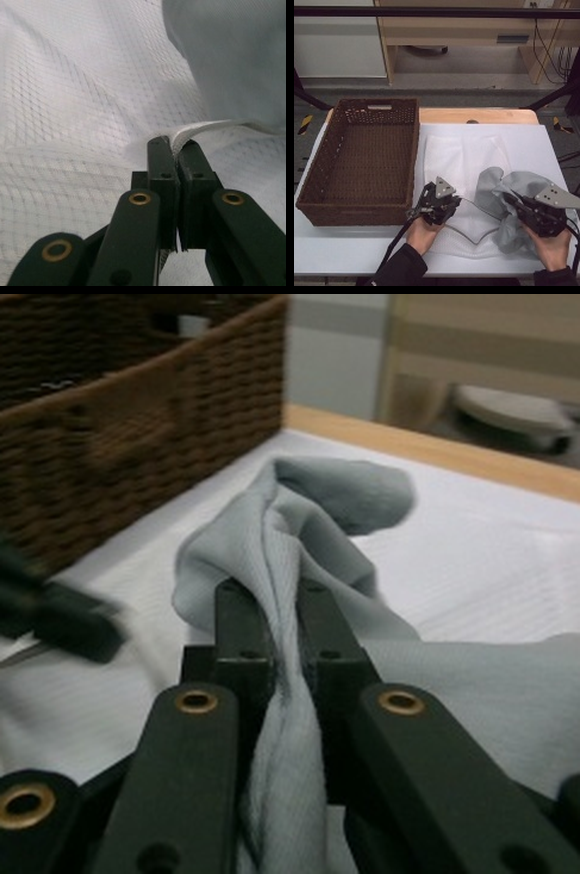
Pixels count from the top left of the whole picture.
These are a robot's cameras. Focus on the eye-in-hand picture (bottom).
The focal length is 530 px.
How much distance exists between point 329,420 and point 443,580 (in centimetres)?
27.0

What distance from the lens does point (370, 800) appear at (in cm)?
6.8

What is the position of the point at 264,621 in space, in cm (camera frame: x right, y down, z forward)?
(-0.5, 0.7, 9.3)

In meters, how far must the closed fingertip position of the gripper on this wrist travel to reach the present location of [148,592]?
0.23

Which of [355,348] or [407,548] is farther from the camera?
[355,348]

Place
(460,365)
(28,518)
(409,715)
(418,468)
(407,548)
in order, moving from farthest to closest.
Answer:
1. (460,365)
2. (418,468)
3. (407,548)
4. (28,518)
5. (409,715)

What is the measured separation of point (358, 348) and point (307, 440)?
110.2cm

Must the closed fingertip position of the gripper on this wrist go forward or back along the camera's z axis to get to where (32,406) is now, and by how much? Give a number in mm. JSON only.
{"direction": "forward", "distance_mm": 158}

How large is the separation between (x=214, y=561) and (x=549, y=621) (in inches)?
9.98

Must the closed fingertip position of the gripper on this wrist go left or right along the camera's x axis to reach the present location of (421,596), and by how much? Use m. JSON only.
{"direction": "right", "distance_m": 0.083}

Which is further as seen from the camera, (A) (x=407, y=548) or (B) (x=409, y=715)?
(A) (x=407, y=548)

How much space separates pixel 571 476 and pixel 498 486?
8.7 cm

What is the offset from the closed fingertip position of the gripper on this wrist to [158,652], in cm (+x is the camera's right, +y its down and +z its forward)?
(-6.8, 3.2, 17.2)

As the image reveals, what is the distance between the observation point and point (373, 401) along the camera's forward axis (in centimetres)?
151.0

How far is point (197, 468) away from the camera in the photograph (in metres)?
0.41

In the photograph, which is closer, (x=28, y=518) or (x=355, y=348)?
(x=28, y=518)

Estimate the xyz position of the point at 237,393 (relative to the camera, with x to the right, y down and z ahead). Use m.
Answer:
(-0.042, -0.152, 0.418)

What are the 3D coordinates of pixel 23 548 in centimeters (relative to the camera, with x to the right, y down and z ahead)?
(-16.4, -2.2, 30.5)

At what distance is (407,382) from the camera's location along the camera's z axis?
4.995ft

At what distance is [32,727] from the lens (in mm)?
244

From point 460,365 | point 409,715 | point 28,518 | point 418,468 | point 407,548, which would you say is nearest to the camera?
point 409,715

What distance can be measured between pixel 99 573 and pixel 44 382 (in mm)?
330

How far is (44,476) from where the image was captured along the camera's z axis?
0.973ft

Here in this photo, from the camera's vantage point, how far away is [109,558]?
1.148 feet

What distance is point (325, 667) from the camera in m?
0.08

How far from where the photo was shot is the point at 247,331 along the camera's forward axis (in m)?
0.40

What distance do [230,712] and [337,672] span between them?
0.063 feet
